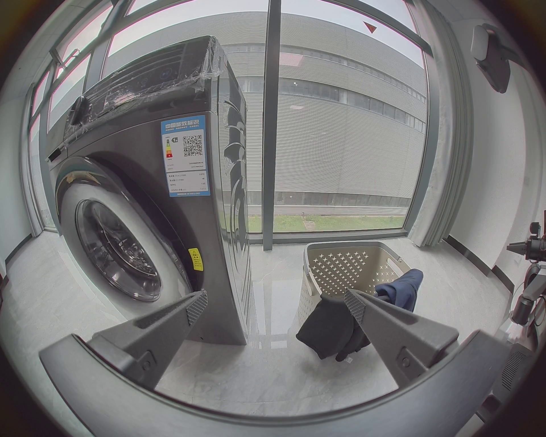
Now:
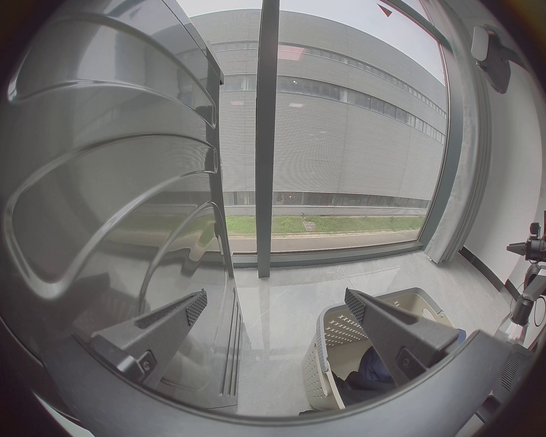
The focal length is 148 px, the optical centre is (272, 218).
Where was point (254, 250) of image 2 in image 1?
[260, 231]
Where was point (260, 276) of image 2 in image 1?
[264, 249]
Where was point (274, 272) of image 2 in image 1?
[275, 247]
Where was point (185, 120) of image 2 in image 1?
[239, 136]
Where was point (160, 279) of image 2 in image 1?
[234, 194]
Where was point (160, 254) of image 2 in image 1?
[235, 185]
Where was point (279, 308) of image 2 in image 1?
[280, 271]
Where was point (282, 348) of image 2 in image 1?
[282, 298]
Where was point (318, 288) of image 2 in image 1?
hidden
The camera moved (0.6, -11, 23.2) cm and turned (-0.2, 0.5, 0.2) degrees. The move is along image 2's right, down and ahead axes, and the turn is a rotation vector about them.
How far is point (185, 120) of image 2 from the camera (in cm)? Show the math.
Same point in image 1: (239, 136)
Lens distortion: too large to triangulate
Estimated depth ≈ 13.8 cm
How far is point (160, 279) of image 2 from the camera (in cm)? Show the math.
Same point in image 1: (234, 194)
Lens distortion: too large to triangulate
Estimated depth ≈ 10.4 cm
